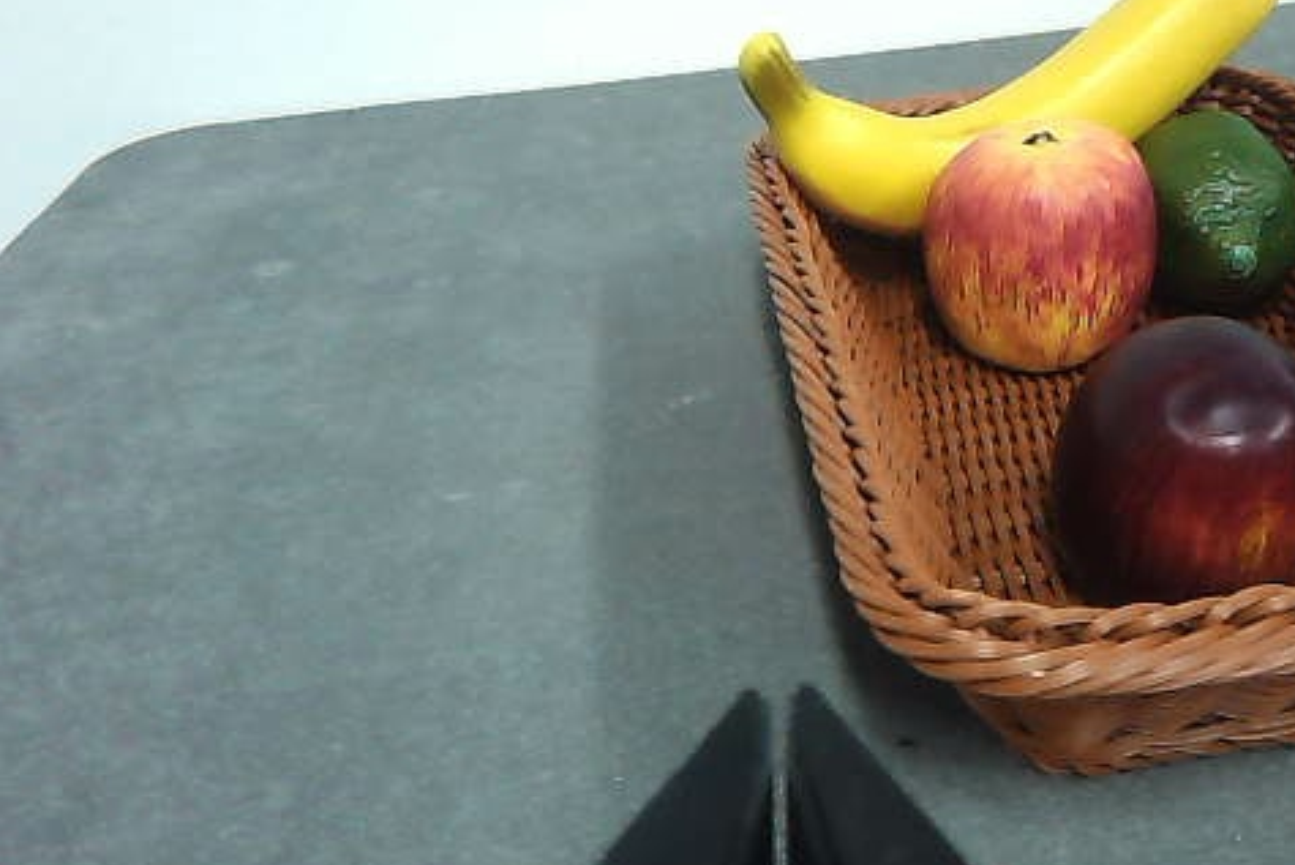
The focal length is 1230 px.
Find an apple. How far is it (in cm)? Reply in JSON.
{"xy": [1042, 208], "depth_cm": 34.3}
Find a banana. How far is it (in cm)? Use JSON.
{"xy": [865, 165], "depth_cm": 39.1}
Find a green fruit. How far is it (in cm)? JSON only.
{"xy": [1225, 181], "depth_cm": 37.4}
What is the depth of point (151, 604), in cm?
33.3
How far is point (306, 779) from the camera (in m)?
0.277
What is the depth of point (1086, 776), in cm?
26.2
